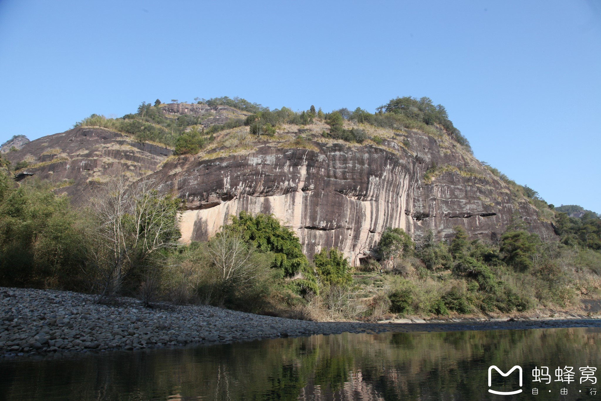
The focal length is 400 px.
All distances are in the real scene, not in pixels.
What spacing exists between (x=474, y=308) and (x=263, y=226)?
21.6m

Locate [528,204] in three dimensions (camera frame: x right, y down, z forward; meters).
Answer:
(38.80, 0.65, 67.44)

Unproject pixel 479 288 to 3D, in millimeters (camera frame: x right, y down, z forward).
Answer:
(18366, 9010, 40719)

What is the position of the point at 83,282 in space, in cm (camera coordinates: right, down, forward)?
(-1220, 459, 2230)

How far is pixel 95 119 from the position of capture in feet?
213

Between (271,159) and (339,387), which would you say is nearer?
(339,387)

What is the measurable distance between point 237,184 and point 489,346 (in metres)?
27.9

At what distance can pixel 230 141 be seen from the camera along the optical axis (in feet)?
147

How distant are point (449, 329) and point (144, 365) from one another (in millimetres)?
22398

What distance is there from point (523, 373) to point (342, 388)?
243 inches

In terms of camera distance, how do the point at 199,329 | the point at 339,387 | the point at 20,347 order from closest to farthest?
the point at 339,387
the point at 20,347
the point at 199,329

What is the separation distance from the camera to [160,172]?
45.7m

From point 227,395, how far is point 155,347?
7.14m

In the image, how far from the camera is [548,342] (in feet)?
66.0

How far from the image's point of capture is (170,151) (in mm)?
64938

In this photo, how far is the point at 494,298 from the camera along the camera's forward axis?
3888cm

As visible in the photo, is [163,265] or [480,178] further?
[480,178]

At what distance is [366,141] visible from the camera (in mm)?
49188

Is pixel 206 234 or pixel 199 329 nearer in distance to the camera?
pixel 199 329

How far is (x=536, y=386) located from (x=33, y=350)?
14.5m

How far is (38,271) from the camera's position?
2133 centimetres

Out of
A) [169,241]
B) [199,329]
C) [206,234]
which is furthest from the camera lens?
[206,234]

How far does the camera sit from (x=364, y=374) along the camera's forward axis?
1123cm
